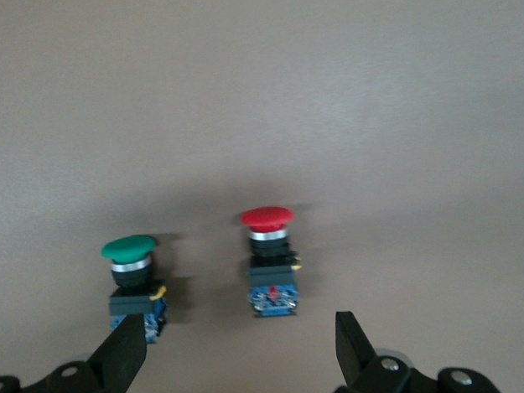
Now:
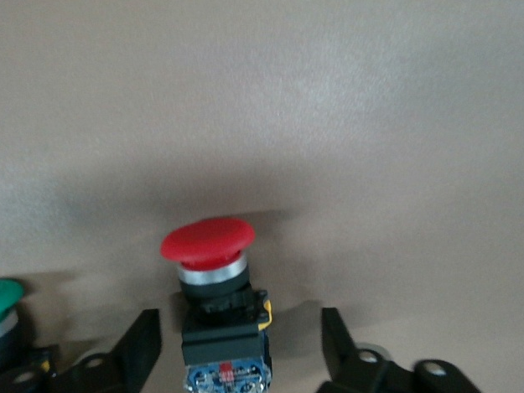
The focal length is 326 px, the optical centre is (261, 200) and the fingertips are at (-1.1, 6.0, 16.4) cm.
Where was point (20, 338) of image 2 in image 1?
[151, 271]
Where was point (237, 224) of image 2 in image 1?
[282, 209]
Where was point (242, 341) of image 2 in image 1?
[282, 275]
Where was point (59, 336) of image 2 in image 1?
[167, 274]
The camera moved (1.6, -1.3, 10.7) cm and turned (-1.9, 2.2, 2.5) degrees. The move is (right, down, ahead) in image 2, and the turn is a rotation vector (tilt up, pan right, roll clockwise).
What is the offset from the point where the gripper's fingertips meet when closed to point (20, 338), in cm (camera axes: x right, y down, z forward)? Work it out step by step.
In image 1: (151, 271)
Lens distortion: small
With the camera's turn undone = (151, 271) rotated by (1.9, -2.2, -2.5) degrees = (141, 266)
Disparity in x = 141 − 20 = 121 px
Pixels from centre = 141 − 261 = -120 px
Depth = (focal length × move right − pixels from centre × move ahead) ÷ disparity = (326 × 1.6 − (-120) × 10.7) ÷ 121 = (521.6 − (-1284)) ÷ 121 = 1805.6 ÷ 121 = 14.9 cm
Right of the camera ≈ -11.2 cm
Down from the camera ≈ 6.4 cm
From the fingertips = (right, down, depth) − fingertips = (-11.2, 6.4, 14.9) − (-1.1, 6.0, 16.4) = (-10.1, 0.4, -1.5) cm
Between the fingers? no
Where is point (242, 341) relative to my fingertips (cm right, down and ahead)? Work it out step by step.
In image 1: (282, 275)
Lens distortion: small
With the camera's turn undone = (282, 275) rotated by (1.9, -2.2, -2.5) degrees = (272, 263)
Disparity in y = 263 − 341 = -78 px
Pixels from centre = 263 − 200 = 63 px
Depth = (focal length × move down − pixels from centre × move ahead) ÷ disparity = (326 × (-1.3) − 63 × 10.7) ÷ (-78) = (-423.8 − 674.1) ÷ (-78) = -1097.9 ÷ (-78) = 14.1 cm
Right of the camera = (x − centre x) × depth ÷ focal length = (242 − 261) × 14.1 ÷ 326 = -0.8 cm
Down from the camera = (y − centre y) × depth ÷ focal length = (341 − 200) × 14.1 ÷ 326 = 6.1 cm
From the fingertips = (right, down, depth) − fingertips = (-0.8, 6.1, 14.1) − (-1.1, 6.0, 16.4) = (0.3, 0.1, -2.3) cm
Between the fingers? yes
